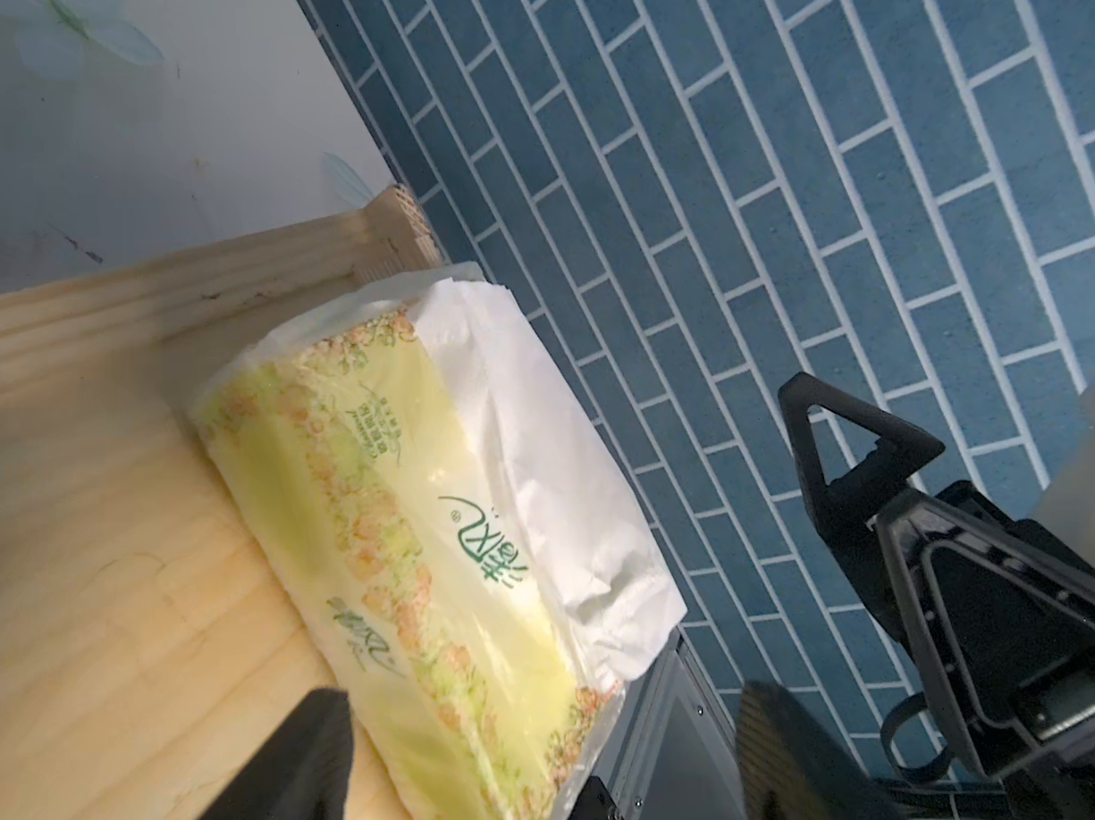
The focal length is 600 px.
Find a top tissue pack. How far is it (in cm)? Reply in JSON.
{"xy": [410, 521], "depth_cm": 13.4}
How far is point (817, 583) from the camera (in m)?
0.605
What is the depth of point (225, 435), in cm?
14.0
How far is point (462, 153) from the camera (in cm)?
58.2
